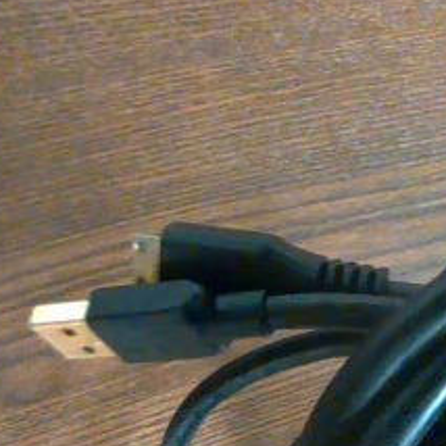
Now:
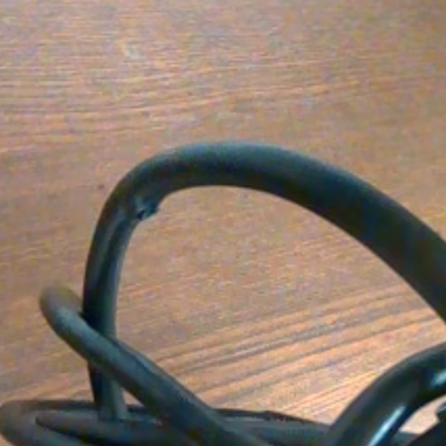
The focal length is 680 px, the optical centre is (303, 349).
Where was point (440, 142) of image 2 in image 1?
out of view
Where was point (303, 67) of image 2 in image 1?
out of view
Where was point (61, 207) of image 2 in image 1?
out of view
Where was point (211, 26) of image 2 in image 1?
out of view
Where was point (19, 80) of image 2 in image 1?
out of view
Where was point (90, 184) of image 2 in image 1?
out of view
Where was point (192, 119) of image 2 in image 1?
out of view
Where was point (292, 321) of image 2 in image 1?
out of view
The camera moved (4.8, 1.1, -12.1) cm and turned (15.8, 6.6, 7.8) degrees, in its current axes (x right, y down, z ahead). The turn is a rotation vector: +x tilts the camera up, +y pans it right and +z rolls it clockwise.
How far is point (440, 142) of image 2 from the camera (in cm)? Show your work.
Same point in image 1: out of view, so can't triangulate
Depth by eye ~ 51.1 cm
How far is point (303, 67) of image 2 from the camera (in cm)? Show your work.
Same point in image 1: out of view, so can't triangulate
Depth by eye ~ 47.7 cm
